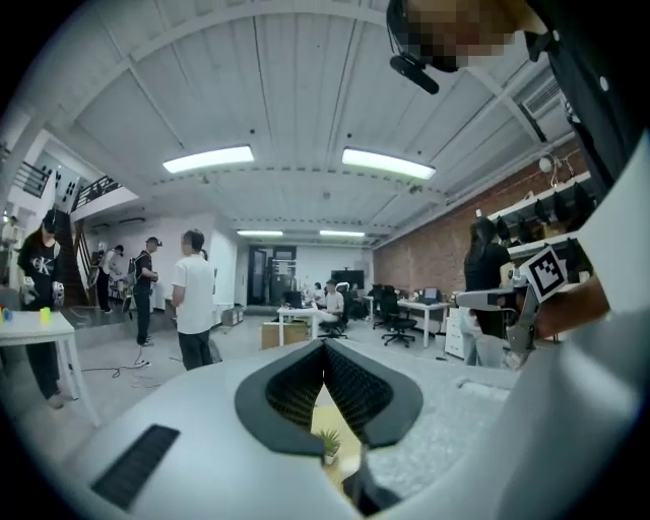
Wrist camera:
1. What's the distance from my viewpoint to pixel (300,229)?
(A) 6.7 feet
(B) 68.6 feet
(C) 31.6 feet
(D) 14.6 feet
D
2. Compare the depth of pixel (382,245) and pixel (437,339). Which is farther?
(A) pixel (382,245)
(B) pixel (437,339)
A
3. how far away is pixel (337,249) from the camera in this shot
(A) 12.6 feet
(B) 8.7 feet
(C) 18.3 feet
C
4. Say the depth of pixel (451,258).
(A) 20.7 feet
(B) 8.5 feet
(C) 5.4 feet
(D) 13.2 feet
B
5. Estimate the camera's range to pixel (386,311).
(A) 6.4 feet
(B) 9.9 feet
B
